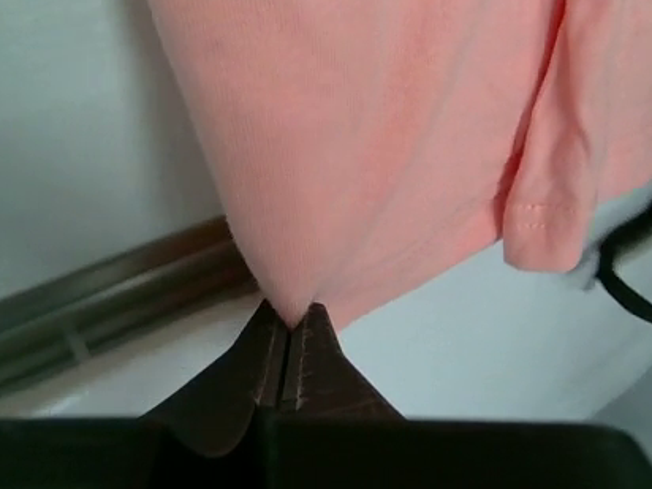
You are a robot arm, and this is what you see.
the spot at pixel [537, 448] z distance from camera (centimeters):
3.3
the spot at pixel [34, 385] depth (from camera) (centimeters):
15.2
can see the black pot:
no
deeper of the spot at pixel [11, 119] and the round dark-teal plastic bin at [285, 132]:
not in the image
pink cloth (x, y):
[377, 97]
